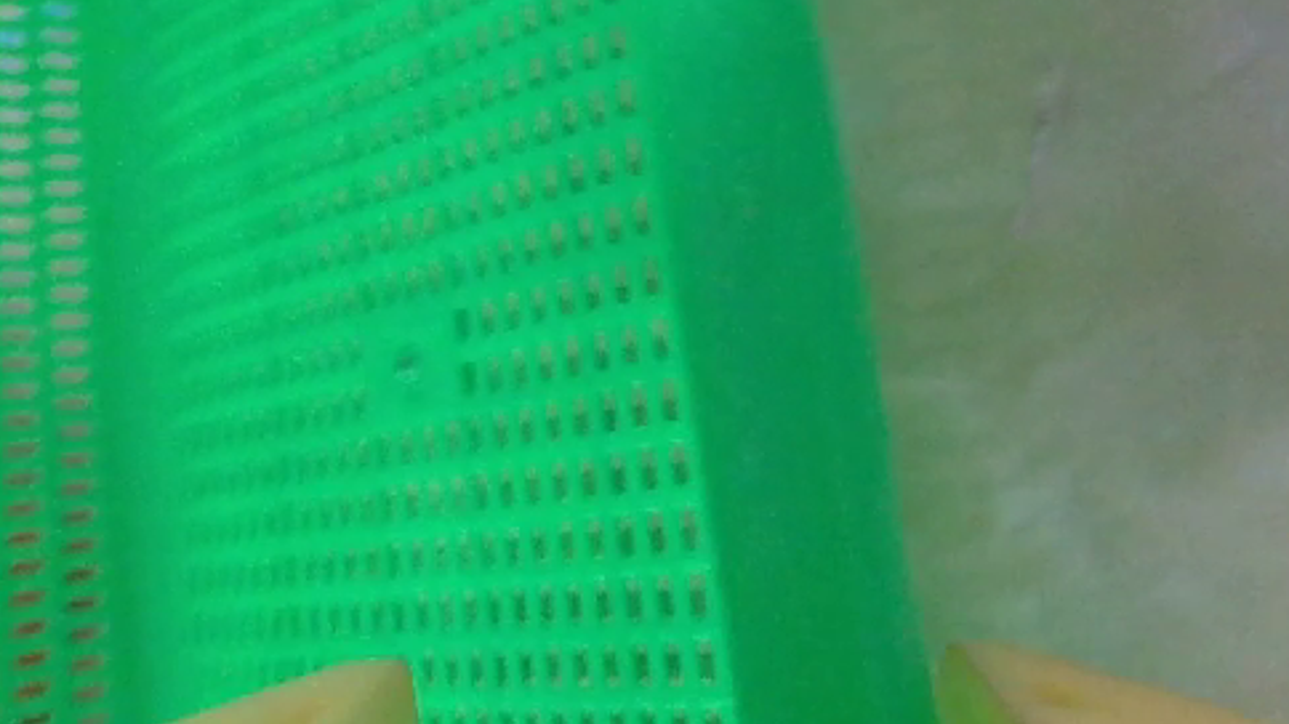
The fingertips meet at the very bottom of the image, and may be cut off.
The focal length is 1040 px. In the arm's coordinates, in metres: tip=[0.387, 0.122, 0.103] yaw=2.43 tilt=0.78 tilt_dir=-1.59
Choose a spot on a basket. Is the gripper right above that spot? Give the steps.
Basket: at (464, 318)
Where the gripper would land: (968, 576)
Offset right in the picture ≈ -0.108 m
Offset up in the picture ≈ 0.051 m
Picture right, in the arm's axes = (cos(yaw), sin(yaw)) = (cos(2.43), sin(2.43)) = (-0.757, 0.653)
Picture up, in the arm's axes = (-sin(yaw), cos(yaw)) = (-0.653, -0.757)
Move = offset right × picture right + offset up × picture up = -0.108 × (-0.757, 0.653) + 0.051 × (-0.653, -0.757) = (0.048, -0.109) m
Goal = tip + move = (0.387, 0.122) + (0.048, -0.109) = (0.435, 0.013) m
Length of the move = √(0.048² + (-0.109)²) = 0.119 m
Lined up (within 0.02 m)? 0.119 ≥ 0.02, so no
